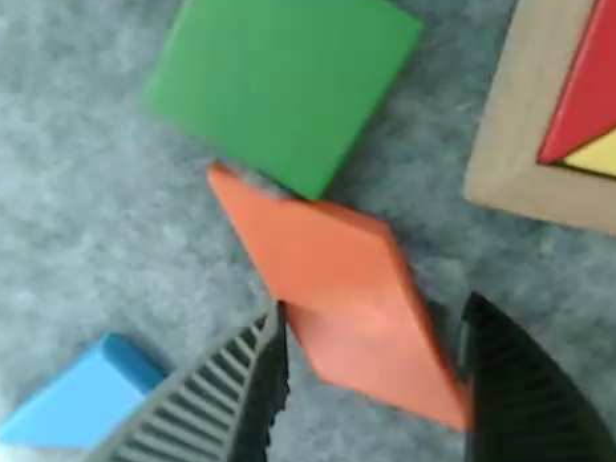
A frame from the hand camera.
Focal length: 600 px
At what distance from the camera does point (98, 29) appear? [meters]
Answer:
0.112 m.
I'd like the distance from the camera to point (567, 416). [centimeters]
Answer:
8.6 cm.
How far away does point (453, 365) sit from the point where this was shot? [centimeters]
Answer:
11.5 cm.
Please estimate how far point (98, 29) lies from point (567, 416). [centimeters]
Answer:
10.2 cm.
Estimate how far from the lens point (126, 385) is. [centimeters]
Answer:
12.7 cm.
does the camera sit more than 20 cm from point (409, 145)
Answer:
No.
